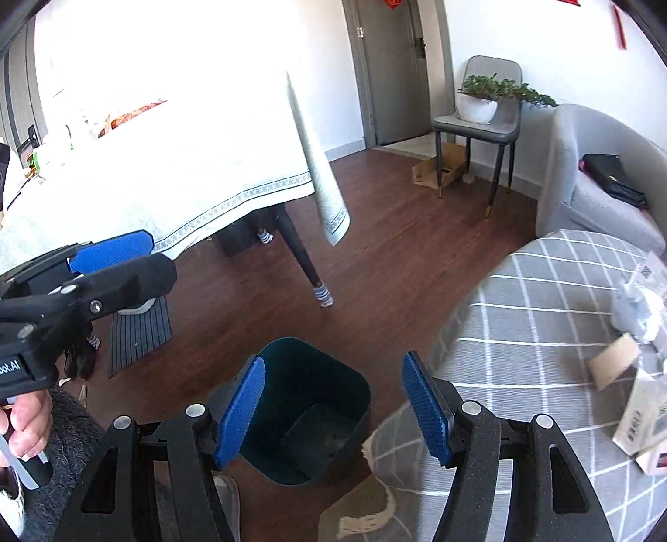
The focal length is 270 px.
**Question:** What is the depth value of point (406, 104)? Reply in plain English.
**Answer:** Depth: 214 centimeters.

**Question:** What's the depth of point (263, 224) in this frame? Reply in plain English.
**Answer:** Roughly 122 centimeters.

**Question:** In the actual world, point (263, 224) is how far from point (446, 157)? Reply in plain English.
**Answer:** approx 123 centimeters

